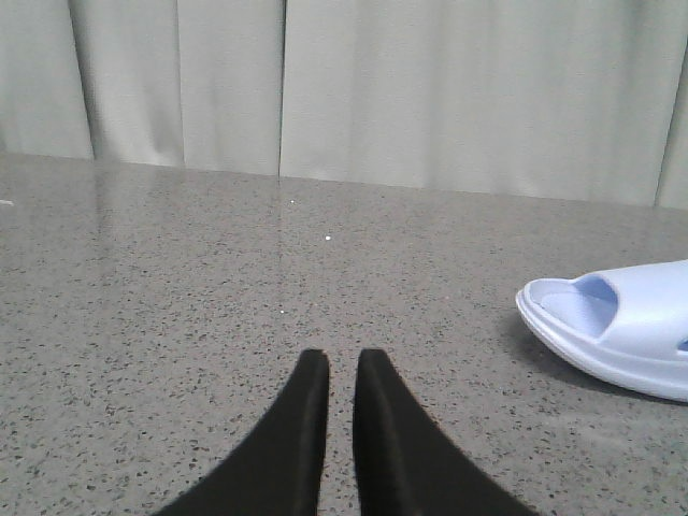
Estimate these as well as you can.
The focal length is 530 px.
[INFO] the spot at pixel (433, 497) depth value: 6 cm
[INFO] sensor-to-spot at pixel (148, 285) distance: 37 cm
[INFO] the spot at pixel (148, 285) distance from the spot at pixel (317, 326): 13 cm
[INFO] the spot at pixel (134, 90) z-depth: 65 cm
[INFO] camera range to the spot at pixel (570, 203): 61 cm
